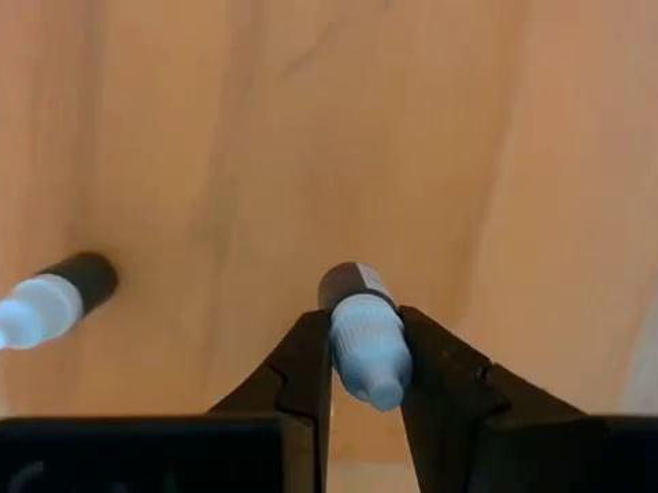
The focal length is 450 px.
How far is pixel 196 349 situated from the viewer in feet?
0.493

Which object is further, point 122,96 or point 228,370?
point 228,370

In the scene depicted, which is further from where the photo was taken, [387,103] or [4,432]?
[387,103]

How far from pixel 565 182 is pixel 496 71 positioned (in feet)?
0.136

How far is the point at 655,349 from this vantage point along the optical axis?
15.6 cm

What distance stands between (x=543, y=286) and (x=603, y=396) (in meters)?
0.050

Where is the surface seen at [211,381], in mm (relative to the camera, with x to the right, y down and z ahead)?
(-41, 47, 153)

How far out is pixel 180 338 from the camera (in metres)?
0.149

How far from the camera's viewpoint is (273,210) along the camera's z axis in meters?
0.140

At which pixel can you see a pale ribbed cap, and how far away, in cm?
[361,336], 8.5 cm

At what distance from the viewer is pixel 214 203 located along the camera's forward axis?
139 mm

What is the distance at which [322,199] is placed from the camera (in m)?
0.140

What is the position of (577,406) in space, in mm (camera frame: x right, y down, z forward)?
(90, 58, 160)

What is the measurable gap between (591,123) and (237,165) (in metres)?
0.110

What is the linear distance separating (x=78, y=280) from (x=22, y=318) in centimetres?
1.8

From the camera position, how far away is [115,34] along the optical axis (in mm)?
127

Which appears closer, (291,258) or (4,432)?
(4,432)

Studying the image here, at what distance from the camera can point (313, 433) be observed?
0.054 m
